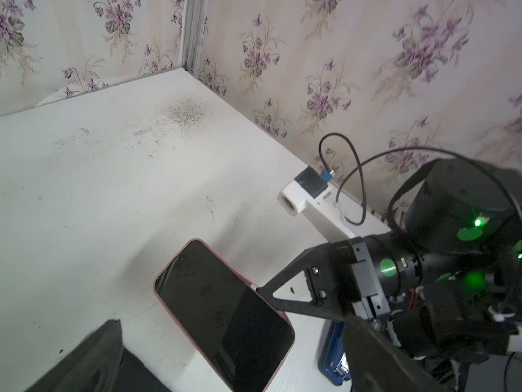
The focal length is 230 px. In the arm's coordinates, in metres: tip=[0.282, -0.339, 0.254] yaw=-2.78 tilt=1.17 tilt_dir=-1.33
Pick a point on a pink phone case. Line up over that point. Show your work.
Pink phone case: pixel (278, 312)
Going straight down, the gripper lands at: (181, 377)
Offset right in the picture ≈ 0.078 m
Offset up in the picture ≈ 0.042 m
Picture right, in the arm's axes = (cos(yaw), sin(yaw)) = (cos(-2.78), sin(-2.78)) = (-0.935, -0.354)
Picture up, in the arm's axes = (-sin(yaw), cos(yaw)) = (0.354, -0.935)
Move = offset right × picture right + offset up × picture up = 0.078 × (-0.935, -0.354) + 0.042 × (0.354, -0.935) = (-0.058, -0.067) m
Goal = tip + move = (0.282, -0.339) + (-0.058, -0.067) = (0.224, -0.406) m
Distance to move = √((-0.058)² + (-0.067)²) = 0.089 m
Already lined up (within 0.02 m)? 0.089 ≥ 0.02, so no
